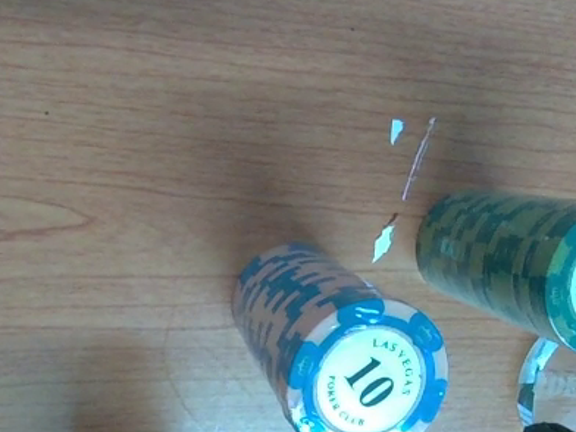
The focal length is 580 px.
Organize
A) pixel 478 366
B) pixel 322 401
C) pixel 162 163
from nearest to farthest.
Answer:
pixel 322 401 → pixel 162 163 → pixel 478 366

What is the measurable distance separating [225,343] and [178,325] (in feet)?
0.057

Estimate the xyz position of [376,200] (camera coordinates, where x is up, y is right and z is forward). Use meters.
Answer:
(0.005, 0.030, 0.200)

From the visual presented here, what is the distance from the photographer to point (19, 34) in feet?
0.530

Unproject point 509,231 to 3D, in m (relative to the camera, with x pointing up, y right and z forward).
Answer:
(-0.004, 0.060, 0.162)

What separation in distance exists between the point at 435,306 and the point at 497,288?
52 mm

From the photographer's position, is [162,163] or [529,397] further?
[529,397]

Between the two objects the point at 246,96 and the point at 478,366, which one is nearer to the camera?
the point at 246,96

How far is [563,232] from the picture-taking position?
14.4cm

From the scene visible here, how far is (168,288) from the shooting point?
18.3cm

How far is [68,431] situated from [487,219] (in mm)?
147

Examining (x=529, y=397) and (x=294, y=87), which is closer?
(x=294, y=87)

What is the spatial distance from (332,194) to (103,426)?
108 mm

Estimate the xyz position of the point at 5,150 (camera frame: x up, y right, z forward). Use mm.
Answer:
(19, -83, 164)

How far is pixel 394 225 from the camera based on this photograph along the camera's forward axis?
0.203m

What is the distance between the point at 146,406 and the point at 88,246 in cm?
5.7

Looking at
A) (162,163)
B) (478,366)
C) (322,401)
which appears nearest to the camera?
(322,401)

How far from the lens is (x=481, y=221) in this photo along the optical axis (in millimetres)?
177

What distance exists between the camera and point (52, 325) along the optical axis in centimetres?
17.3

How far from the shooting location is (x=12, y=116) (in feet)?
0.536

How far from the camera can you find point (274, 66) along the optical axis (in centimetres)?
18.4

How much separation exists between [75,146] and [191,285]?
5.6 cm

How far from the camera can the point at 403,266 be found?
20.6cm
